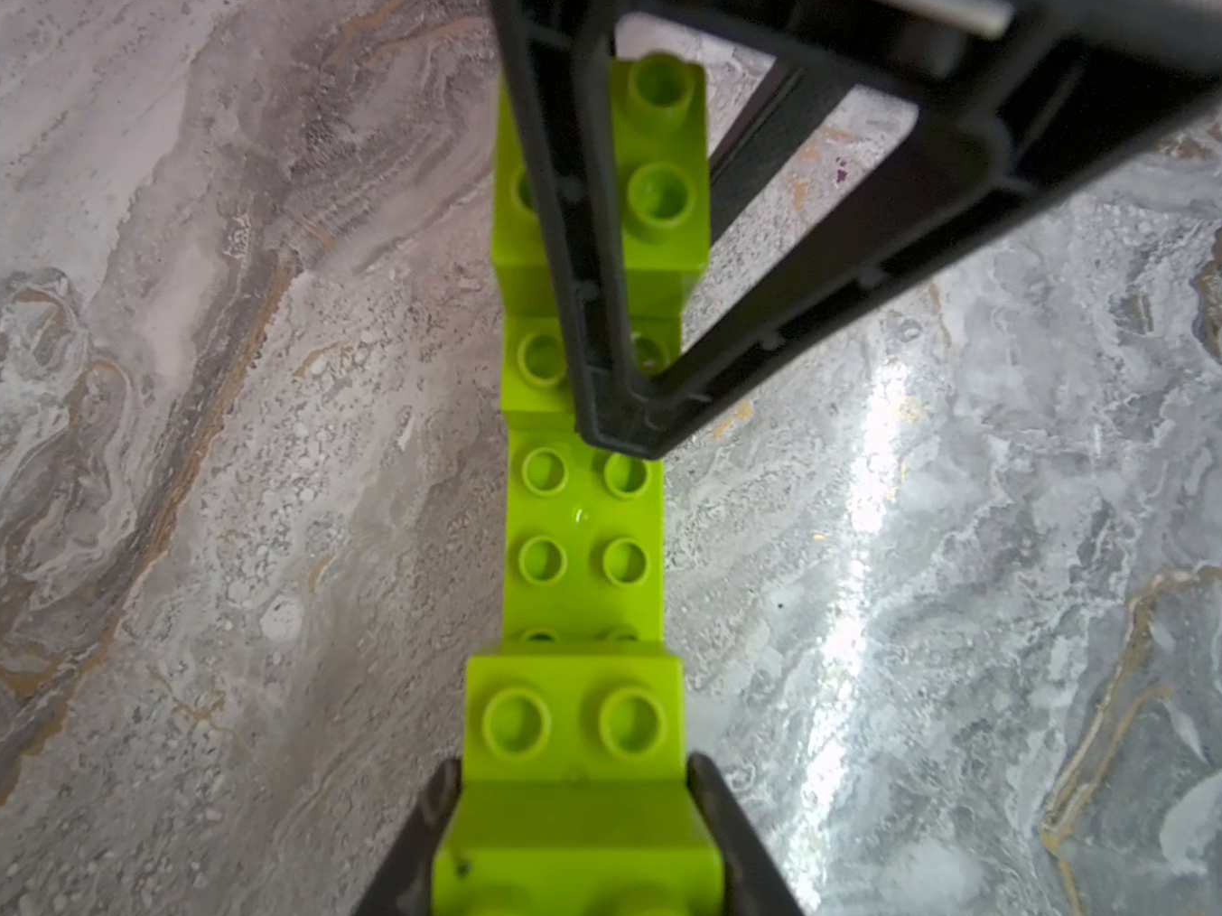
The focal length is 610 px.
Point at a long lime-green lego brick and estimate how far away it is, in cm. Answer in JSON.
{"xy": [574, 873], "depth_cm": 6.6}
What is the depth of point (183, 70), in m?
0.173
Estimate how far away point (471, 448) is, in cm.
16.1
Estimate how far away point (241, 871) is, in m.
0.145
